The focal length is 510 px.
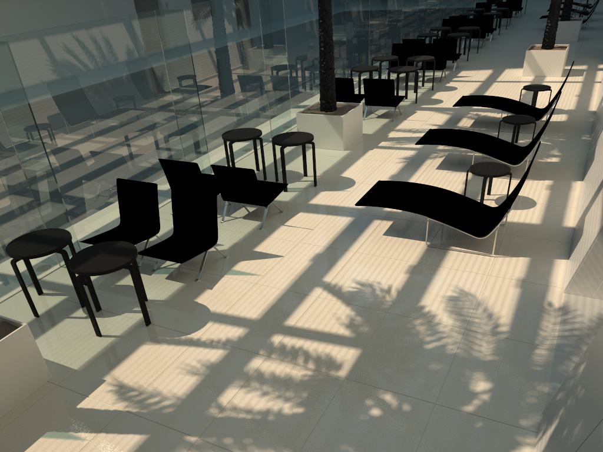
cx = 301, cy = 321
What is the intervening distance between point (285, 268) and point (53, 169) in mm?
3133

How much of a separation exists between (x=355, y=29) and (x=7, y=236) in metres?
10.9

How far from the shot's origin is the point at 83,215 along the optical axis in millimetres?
6943

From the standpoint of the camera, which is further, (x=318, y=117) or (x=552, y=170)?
(x=318, y=117)

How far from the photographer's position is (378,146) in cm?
1004

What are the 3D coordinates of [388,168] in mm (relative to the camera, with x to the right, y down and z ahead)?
(1534, -2684, 9007)

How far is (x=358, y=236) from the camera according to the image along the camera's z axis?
694 centimetres

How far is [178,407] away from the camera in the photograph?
4496mm

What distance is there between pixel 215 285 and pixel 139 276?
0.88 metres

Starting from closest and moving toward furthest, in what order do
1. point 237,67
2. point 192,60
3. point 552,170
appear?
point 192,60 < point 552,170 < point 237,67

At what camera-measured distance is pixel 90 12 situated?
19634 mm

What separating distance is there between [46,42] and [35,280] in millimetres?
2760

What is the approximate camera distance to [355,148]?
10067 mm

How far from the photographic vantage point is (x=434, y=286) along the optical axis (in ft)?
19.1

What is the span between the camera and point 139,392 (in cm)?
469

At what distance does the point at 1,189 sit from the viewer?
5851 mm

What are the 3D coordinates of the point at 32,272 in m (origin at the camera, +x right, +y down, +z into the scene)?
(-3.18, -0.58, 6.08)

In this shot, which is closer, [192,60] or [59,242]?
[59,242]

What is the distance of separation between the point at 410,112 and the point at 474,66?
565cm

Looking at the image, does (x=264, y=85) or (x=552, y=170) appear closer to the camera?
(x=552, y=170)

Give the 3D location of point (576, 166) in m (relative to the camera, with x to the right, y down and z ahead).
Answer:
(4.57, -2.58, 8.52)

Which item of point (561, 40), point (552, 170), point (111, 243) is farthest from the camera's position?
point (561, 40)

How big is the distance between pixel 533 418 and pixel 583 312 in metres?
1.73
